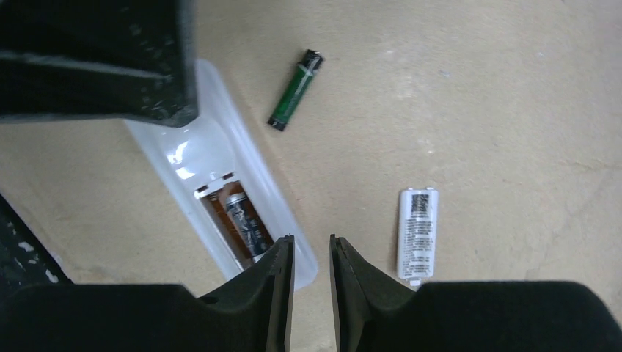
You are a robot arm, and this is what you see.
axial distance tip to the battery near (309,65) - 65 mm
